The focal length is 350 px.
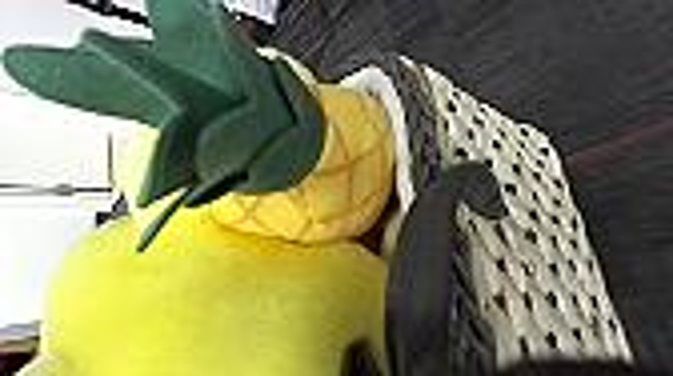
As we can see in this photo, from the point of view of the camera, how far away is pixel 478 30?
73.8 cm

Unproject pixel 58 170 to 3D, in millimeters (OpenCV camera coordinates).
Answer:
(-2118, -167, 2737)

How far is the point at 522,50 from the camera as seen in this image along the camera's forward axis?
671 mm

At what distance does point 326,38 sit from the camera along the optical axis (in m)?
1.093

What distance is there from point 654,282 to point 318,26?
3.411ft

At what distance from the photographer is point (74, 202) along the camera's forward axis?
281.3 cm

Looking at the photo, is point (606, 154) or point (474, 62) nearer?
point (606, 154)

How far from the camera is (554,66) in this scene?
0.630m

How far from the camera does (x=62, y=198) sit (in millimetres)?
2756

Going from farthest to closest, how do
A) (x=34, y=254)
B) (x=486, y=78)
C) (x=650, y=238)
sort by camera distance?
1. (x=34, y=254)
2. (x=486, y=78)
3. (x=650, y=238)

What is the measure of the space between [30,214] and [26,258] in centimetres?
33.0

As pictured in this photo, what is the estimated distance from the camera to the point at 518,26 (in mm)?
678

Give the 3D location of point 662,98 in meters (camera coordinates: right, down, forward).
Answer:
(0.504, -0.140, 0.520)

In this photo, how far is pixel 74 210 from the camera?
2813 millimetres

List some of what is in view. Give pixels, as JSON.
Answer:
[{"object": "plush pineapple", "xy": [302, 170]}]

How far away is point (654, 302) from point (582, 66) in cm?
39.4

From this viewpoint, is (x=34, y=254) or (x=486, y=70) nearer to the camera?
(x=486, y=70)

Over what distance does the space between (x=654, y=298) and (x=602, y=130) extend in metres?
0.269
